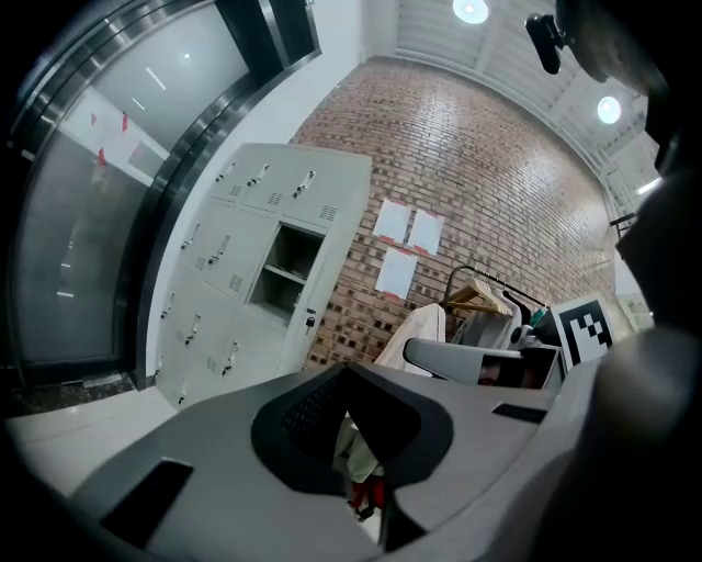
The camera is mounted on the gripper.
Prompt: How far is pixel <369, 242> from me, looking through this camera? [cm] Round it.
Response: About 112 cm.

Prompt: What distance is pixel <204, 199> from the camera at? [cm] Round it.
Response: 79 cm or so.

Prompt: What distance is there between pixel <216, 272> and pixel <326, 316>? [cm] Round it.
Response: approx 69 cm

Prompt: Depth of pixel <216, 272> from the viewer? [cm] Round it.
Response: About 70 cm from the camera.

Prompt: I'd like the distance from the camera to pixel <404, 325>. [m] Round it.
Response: I'd estimate 0.83 m.

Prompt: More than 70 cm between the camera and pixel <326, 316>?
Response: Yes.

